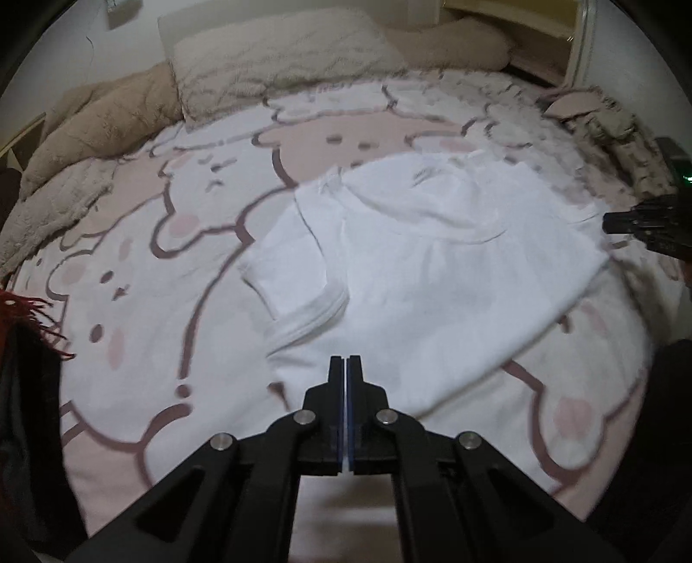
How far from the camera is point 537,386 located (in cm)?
15.7

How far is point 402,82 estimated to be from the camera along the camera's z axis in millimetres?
536

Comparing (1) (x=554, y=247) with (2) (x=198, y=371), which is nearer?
(2) (x=198, y=371)

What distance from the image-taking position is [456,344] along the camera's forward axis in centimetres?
17.6

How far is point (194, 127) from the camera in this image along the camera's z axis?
445mm

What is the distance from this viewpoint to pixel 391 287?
0.650 feet

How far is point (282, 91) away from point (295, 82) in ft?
0.139

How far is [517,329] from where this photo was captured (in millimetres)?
178

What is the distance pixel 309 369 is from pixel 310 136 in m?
0.356

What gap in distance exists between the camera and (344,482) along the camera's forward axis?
0.444 ft

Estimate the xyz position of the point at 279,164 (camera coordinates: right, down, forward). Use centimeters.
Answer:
(-8.7, -17.8, 32.3)

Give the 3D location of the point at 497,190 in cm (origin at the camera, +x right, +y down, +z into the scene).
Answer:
(19.5, -13.2, 27.6)

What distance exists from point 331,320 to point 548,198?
0.345 metres

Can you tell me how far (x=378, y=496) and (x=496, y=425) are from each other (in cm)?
9.3

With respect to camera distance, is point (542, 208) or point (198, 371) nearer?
point (198, 371)

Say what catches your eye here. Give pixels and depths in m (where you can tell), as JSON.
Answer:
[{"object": "beige fluffy pillow", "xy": [277, 56]}, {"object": "white cotton T-shirt", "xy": [433, 260], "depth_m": 0.209}, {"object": "ribbed white neckband", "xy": [312, 323], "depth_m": 0.184}, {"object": "red fringed cloth", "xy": [30, 312]}]

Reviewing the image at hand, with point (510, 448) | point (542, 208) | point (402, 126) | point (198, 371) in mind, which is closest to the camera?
point (510, 448)

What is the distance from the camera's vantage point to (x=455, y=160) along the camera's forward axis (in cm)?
31.9
